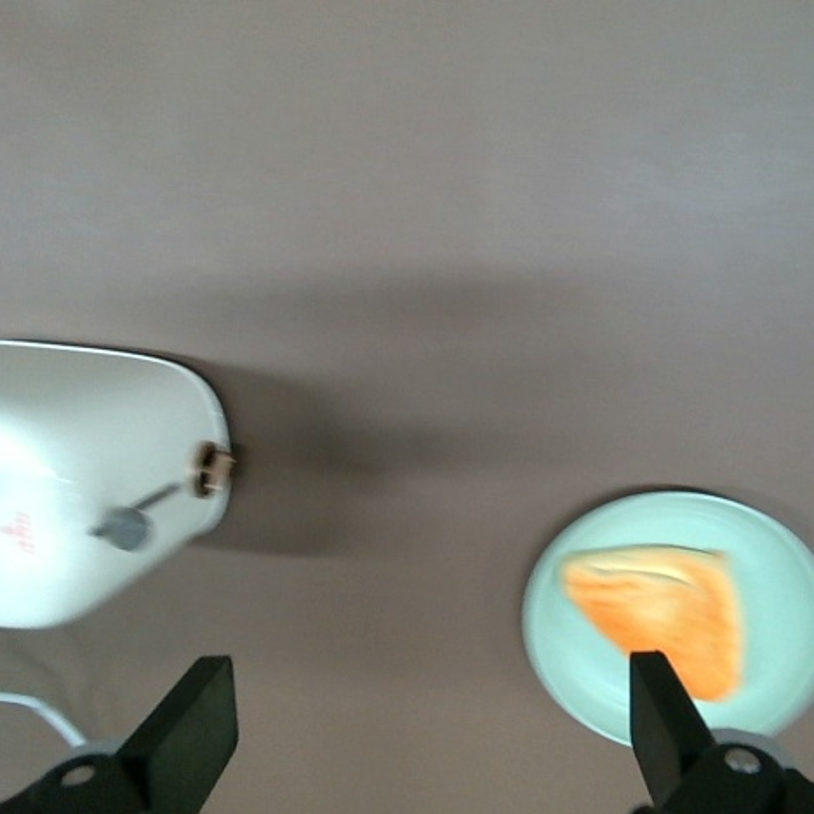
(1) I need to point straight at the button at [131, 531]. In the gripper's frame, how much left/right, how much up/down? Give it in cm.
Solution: Left by 17.6 centimetres, down by 3.1 centimetres
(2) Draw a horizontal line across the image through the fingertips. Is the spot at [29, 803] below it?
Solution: Yes
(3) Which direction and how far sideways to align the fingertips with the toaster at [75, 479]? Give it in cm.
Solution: Left by 20.0 centimetres
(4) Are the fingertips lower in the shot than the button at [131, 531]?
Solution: Yes
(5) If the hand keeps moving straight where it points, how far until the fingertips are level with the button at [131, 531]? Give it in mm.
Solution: Around 194 millimetres
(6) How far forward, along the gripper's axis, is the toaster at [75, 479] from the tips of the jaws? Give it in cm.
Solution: Around 18.8 centimetres
